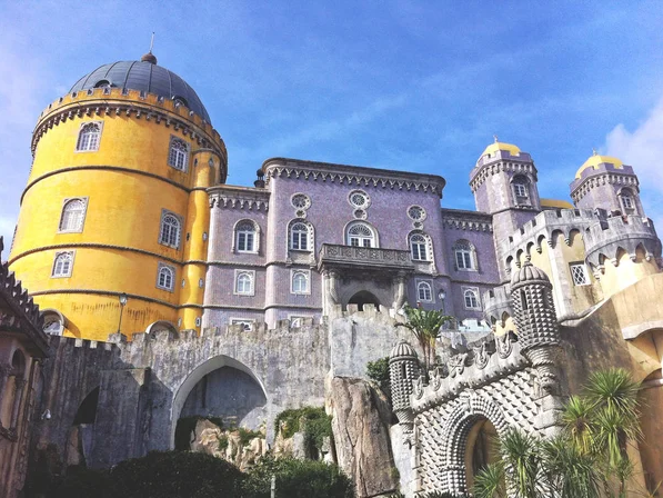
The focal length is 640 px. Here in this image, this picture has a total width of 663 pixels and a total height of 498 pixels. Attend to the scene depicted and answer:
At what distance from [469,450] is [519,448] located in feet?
21.8

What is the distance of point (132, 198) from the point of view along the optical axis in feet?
126

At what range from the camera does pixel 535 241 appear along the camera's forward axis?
117 feet

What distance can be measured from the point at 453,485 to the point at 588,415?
7.32 m

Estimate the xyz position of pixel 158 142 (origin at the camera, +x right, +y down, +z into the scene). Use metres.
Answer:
(-11.08, -6.78, 40.68)

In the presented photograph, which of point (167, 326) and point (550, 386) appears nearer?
point (550, 386)

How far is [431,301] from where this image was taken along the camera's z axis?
130ft

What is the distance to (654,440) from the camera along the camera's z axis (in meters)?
18.9

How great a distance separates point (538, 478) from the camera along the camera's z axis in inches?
642

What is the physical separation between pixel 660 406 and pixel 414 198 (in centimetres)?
2560

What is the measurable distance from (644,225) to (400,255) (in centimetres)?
1414

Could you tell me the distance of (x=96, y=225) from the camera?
37051 millimetres

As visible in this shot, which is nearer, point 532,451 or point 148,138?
point 532,451

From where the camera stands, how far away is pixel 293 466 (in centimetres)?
2487

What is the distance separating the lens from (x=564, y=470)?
50.5 ft

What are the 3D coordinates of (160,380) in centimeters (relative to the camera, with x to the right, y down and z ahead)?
(-793, 610, 2949)

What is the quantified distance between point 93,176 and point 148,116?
538 cm

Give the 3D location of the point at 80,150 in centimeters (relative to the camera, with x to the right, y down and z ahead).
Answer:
(-1567, -614, 3971)

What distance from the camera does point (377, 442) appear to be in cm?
2536

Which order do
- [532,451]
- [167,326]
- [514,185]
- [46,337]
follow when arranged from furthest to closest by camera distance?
[514,185] → [167,326] → [46,337] → [532,451]

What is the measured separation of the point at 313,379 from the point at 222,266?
11690 mm

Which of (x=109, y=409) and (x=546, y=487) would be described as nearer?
(x=546, y=487)

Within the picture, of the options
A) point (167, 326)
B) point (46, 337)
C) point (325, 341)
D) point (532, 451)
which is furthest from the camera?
point (167, 326)
